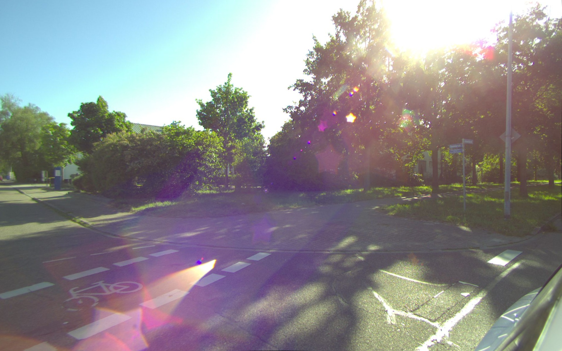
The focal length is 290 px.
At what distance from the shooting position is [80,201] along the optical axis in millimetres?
15538

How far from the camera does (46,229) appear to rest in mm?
7924

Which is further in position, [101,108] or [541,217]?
[101,108]

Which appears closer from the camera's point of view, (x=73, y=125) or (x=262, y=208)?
(x=262, y=208)

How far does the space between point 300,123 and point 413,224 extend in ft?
37.7

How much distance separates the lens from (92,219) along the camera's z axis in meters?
9.18

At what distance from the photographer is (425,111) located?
1841 centimetres

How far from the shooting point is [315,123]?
19.7 metres

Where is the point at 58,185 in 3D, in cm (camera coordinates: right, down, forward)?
(-1971, 117, 2616)

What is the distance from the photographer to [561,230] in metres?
8.39

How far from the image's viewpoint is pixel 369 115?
19.1 m

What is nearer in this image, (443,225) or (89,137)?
(443,225)

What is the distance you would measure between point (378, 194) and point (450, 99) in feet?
37.7

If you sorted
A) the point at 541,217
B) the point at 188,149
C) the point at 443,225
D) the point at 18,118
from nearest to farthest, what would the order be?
the point at 443,225, the point at 541,217, the point at 188,149, the point at 18,118

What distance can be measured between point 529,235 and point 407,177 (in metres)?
24.7

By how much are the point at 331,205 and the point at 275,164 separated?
8.91m

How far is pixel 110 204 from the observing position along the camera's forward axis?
13005mm

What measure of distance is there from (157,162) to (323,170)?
13178 mm

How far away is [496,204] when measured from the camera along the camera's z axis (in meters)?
12.6

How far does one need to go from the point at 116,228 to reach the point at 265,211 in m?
4.88

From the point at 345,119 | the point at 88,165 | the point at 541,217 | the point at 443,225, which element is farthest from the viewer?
the point at 345,119

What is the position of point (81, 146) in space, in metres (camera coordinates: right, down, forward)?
(-12.55, -1.61, 18.63)

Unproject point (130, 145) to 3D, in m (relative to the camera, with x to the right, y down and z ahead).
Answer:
(-7.16, -1.24, 14.13)
